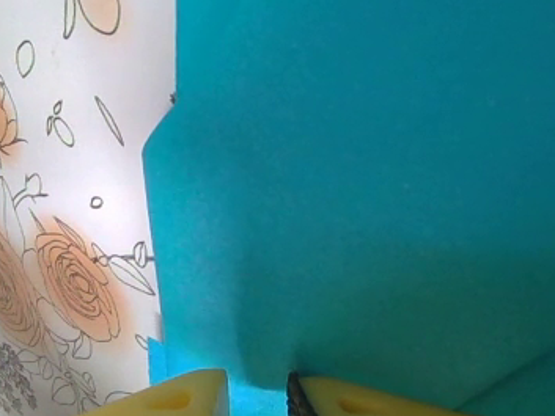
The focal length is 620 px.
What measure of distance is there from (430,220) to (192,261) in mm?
43

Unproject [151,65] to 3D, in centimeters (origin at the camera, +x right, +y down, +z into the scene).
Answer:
(-1.7, -2.0, 8.3)

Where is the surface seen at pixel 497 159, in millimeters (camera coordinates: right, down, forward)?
(21, -5, 58)

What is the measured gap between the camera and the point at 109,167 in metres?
0.101

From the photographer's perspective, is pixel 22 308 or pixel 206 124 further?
pixel 22 308

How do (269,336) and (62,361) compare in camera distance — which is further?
(62,361)

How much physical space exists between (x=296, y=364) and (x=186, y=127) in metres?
0.038

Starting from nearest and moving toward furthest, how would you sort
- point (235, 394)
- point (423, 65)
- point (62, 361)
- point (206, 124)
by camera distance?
point (423, 65), point (206, 124), point (235, 394), point (62, 361)

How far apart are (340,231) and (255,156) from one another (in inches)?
0.56

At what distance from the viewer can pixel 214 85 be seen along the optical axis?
0.077 metres

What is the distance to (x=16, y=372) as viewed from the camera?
0.178 metres

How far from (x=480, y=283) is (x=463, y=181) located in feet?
0.038

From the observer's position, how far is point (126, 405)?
0.256 ft

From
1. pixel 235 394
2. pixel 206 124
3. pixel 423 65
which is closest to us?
pixel 423 65

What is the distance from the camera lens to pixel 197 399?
8.0 cm

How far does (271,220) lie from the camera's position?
0.081 metres

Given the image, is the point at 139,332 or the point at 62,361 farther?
the point at 62,361

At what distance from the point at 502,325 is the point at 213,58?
0.148 ft

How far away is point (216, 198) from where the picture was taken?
0.284 ft

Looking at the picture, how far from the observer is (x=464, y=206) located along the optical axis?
0.205ft

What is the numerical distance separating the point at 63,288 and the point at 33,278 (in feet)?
0.041

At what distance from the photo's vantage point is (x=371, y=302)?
76 millimetres

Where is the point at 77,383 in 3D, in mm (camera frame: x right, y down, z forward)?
(-48, 43, 151)
